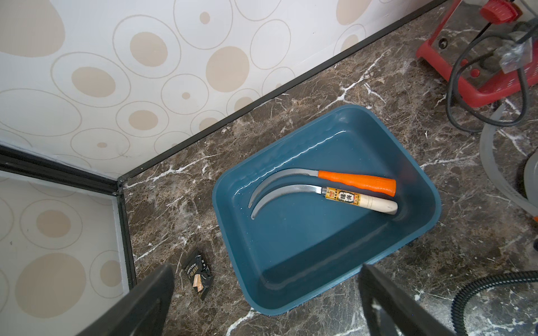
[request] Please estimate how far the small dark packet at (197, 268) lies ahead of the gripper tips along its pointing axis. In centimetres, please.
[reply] 18.9
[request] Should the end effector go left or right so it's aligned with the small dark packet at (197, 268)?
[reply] left
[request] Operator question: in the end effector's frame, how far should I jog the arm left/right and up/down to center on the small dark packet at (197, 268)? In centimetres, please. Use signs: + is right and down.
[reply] (-14.0, 25.3)
